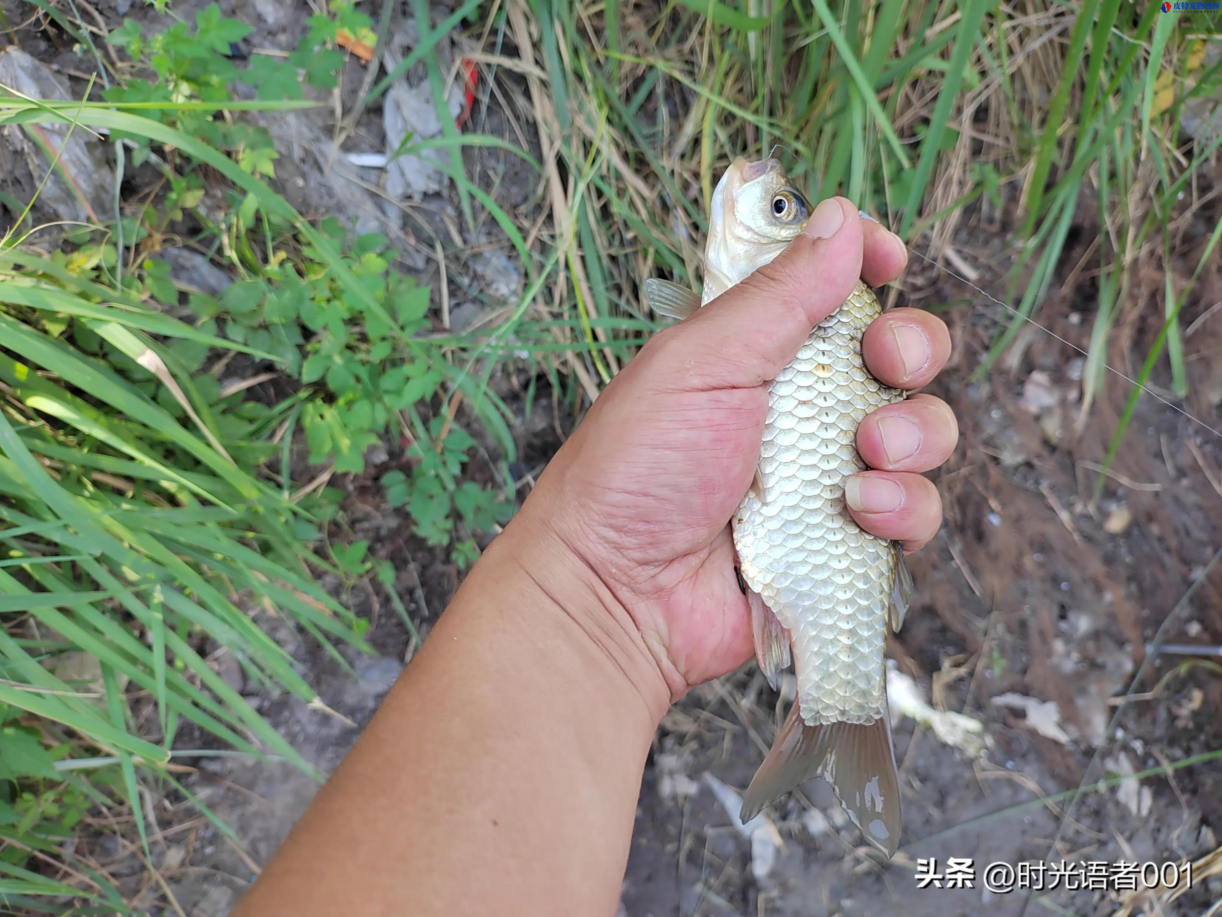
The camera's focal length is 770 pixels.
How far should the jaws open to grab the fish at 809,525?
My estimate is 1.6 inches.

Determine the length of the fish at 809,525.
I'd guess 7.1 inches.

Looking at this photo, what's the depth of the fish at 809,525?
Its depth is about 7.6 inches.

